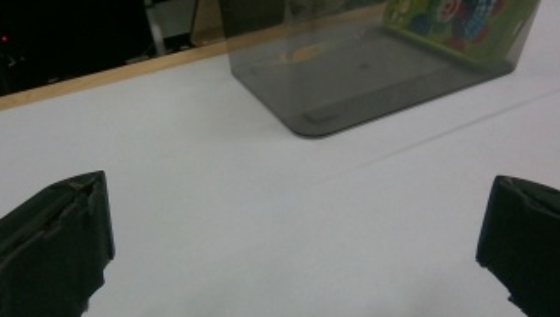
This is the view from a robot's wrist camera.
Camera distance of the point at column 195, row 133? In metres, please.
0.299 m
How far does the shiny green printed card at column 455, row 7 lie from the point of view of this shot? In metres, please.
0.272 m
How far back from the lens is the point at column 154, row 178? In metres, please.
0.256 m
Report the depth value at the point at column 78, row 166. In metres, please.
0.274 m
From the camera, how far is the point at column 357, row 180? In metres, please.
0.240 m
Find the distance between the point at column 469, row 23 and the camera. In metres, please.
0.286 m
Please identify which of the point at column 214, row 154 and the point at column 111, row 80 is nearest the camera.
the point at column 214, row 154
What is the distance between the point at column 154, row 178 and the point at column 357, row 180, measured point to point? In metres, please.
0.137 m
